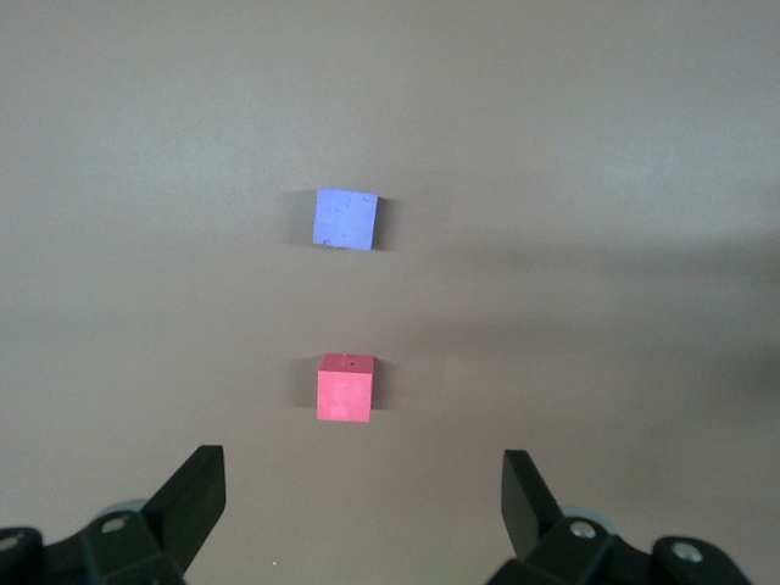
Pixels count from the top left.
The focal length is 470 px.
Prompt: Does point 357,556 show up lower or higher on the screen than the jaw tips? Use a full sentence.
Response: Point 357,556 is lower in the photo.

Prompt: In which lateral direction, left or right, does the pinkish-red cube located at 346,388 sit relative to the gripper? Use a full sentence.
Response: Measured against the claw, the pinkish-red cube located at 346,388 lies left.

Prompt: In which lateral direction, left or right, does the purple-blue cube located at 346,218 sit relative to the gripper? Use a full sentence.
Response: Measured against the claw, the purple-blue cube located at 346,218 lies left.

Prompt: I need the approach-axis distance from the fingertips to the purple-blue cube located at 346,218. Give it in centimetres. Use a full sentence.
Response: For the fingertips to be even with the purple-blue cube located at 346,218, the arm must advance 34 centimetres.

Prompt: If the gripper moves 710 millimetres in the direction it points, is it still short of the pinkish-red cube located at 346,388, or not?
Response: Nope

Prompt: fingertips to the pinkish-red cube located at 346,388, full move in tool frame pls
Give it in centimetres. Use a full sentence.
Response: In the end effector's own frame, reaching the pinkish-red cube located at 346,388 takes a move of 4 centimetres to the left, 7 centimetres down and 36 centimetres forward.

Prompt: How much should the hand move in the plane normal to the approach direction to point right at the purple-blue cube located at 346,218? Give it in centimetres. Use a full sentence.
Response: Aligning the claw with the purple-blue cube located at 346,218 in gripper coordinates takes 4 centimetres to the left and 12 centimetres up.

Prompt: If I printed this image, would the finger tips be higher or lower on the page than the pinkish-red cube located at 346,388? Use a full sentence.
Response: The finger tips are lower in the image.

